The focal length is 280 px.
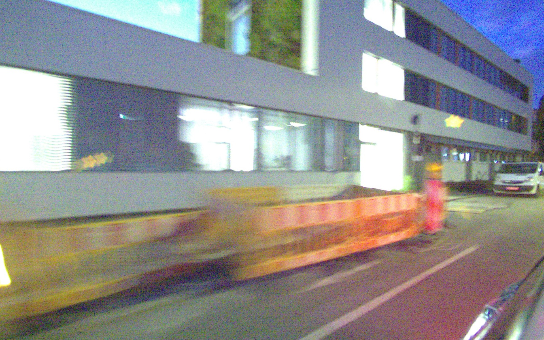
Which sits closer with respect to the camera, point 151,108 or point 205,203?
point 205,203

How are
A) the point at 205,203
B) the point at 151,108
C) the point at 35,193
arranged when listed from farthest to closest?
1. the point at 151,108
2. the point at 35,193
3. the point at 205,203

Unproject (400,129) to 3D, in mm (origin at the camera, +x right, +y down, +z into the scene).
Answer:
(7401, -1994, 15756)

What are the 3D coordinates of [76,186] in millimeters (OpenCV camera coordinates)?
(-4801, 473, 7056)

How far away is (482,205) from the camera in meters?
11.4

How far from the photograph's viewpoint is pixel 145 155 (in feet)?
26.4

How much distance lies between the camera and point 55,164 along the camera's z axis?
6872mm

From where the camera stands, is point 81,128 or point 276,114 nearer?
point 81,128

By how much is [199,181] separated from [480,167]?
26.7 m

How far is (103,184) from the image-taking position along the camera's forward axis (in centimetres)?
737

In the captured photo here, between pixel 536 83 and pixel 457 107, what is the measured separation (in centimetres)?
2106

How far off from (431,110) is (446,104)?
9.41 feet

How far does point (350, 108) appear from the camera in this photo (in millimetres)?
13222

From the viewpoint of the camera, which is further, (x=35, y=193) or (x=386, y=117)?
(x=386, y=117)

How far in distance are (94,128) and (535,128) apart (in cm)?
4879

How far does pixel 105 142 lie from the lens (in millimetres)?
7476

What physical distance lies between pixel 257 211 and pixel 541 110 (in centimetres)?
4185

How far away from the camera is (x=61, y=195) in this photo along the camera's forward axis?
22.6 feet

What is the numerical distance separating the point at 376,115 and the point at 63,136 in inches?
513

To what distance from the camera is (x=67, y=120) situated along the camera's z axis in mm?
6976

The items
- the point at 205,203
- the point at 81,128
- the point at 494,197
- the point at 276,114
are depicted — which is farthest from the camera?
the point at 494,197

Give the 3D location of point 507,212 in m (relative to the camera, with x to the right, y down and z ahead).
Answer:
(8.10, 1.50, 9.55)

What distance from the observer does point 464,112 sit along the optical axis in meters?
21.3
